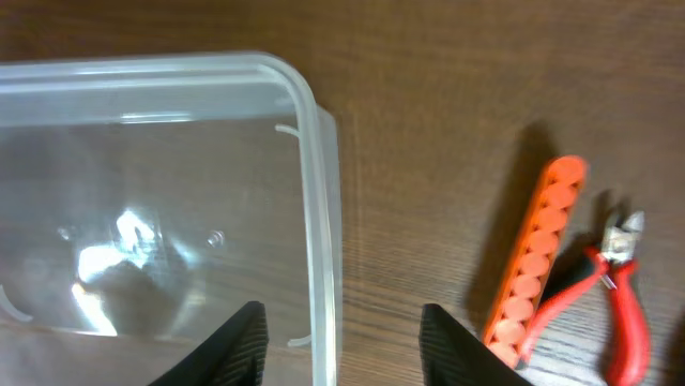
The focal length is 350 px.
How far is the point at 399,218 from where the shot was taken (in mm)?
211

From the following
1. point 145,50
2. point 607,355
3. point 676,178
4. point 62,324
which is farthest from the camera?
point 62,324

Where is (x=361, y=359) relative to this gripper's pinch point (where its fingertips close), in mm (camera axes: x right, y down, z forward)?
(15, 77, 136)

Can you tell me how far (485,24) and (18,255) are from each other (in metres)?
0.372

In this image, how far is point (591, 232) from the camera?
192mm

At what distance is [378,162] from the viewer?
209mm

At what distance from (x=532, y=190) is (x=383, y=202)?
8.4 centimetres

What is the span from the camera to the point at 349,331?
0.753 feet

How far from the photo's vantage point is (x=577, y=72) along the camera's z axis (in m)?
0.182

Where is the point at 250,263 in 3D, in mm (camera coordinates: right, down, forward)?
(-60, 48, 236)

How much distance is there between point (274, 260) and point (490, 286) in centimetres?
13.7

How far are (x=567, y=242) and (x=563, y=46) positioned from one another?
107mm

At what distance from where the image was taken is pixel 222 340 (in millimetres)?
70

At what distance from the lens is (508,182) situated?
0.196m

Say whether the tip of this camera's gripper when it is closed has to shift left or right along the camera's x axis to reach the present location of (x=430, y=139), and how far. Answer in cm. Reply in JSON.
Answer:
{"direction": "right", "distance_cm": 5.3}

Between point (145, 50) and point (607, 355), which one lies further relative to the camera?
point (145, 50)

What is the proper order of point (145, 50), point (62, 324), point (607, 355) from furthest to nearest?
point (62, 324) → point (145, 50) → point (607, 355)

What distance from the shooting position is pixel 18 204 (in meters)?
0.265

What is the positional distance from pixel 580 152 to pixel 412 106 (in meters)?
0.094

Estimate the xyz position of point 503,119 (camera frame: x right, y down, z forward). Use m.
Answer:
(0.091, -0.040, 0.192)

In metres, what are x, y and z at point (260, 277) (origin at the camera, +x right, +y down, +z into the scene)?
(-0.053, 0.058, 0.236)

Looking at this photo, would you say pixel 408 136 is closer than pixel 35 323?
Yes

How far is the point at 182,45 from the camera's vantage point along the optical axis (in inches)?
8.69

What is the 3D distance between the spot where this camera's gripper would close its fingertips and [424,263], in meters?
0.129

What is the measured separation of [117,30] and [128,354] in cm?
23.7

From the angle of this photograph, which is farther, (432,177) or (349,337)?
(349,337)

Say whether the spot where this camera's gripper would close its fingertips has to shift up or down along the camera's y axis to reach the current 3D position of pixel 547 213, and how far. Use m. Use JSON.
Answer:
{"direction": "up", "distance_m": 0.024}
